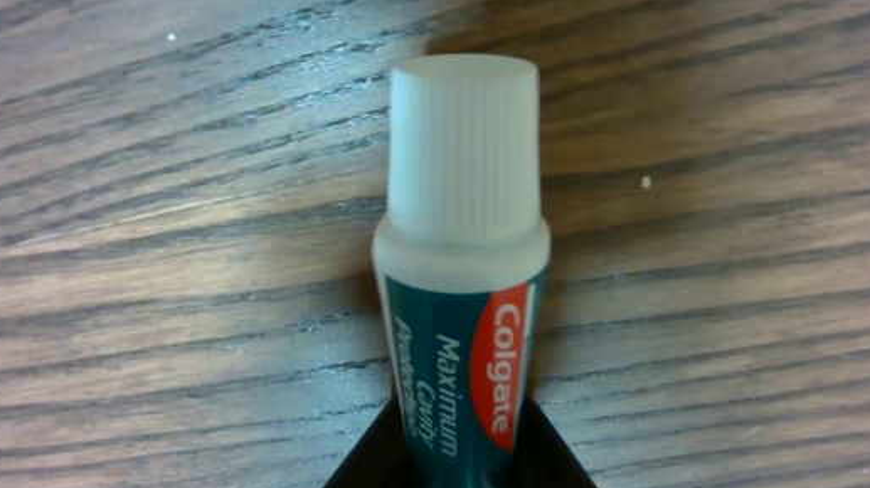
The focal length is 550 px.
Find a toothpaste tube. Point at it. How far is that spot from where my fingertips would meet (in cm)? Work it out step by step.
Where the fingertips would meet: at (453, 430), depth: about 9.5 cm
Toothpaste tube: at (461, 239), depth: about 6.0 cm
Forward = object depth - fingertip depth = 6.0 - 9.5 = -3.5 cm
Right of the fingertips: about 0.1 cm
Down from the fingertips: about -3.4 cm
Straight-line distance = sqrt(forward^2 + right^2 + down^2) = sqrt((-3.5)^2 + 0.1^2 + (-3.4)^2) = 4.9 cm
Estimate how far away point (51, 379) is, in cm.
9.1
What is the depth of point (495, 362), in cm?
6.5
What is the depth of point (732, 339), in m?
0.087
